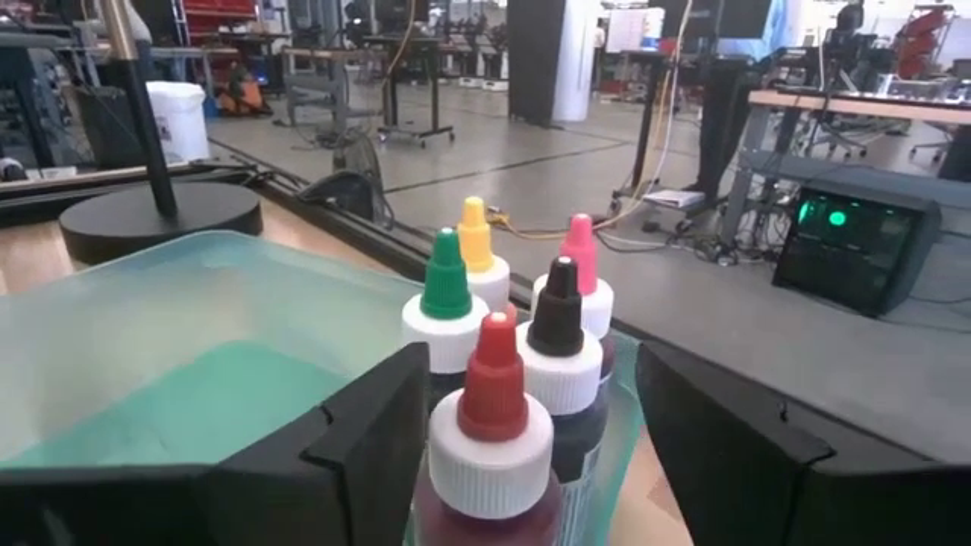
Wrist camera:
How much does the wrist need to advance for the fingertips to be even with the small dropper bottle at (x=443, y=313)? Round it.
~4 centimetres

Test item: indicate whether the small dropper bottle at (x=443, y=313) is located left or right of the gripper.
left

